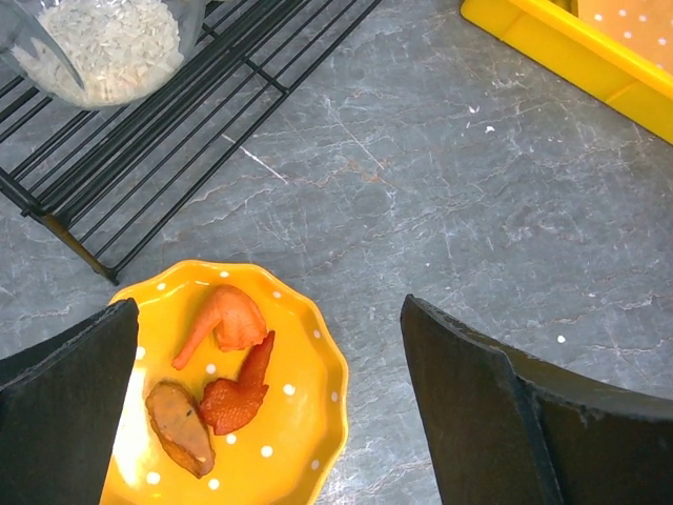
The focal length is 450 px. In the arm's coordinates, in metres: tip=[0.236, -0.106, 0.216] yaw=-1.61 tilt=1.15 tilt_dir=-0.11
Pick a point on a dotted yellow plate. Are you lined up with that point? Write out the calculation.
Dotted yellow plate: pixel (277, 457)
Going straight down, the gripper lands at: (229, 347)
Offset right in the image ≈ 0.037 m
Offset up in the image ≈ -0.076 m
Image right, in the arm's axes = (cos(yaw), sin(yaw)) = (cos(-1.61), sin(-1.61)) = (-0.039, -0.999)
Image up, in the arm's axes = (-sin(yaw), cos(yaw)) = (0.999, -0.039)
Move = offset right * image right + offset up * image up = 0.037 * (-0.039, -0.999) + (-0.076) * (0.999, -0.039) = (-0.077, -0.034) m
Target = tip + move = (0.236, -0.106) + (-0.077, -0.034) = (0.159, -0.140) m
Length of the move = sqrt((-0.077)^2 + (-0.034)^2) = 0.084 m
Lined up (within 0.02 m)? 0.084 >= 0.02, so no
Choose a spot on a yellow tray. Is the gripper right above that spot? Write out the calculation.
Yellow tray: pixel (530, 23)
Going straight down, the gripper lands at: (229, 347)
Offset right in the image ≈ 0.269 m
Offset up in the image ≈ 0.298 m
Image right, in the arm's axes = (cos(yaw), sin(yaw)) = (cos(-1.61), sin(-1.61)) = (-0.039, -0.999)
Image up, in the arm's axes = (-sin(yaw), cos(yaw)) = (0.999, -0.039)
Move = offset right * image right + offset up * image up = 0.269 * (-0.039, -0.999) + 0.298 * (0.999, -0.039) = (0.287, -0.280) m
Target = tip + move = (0.236, -0.106) + (0.287, -0.280) = (0.523, -0.386) m
Length of the move = sqrt(0.287^2 + (-0.280)^2) = 0.401 m
Lined up (within 0.02 m)? 0.401 >= 0.02, so no
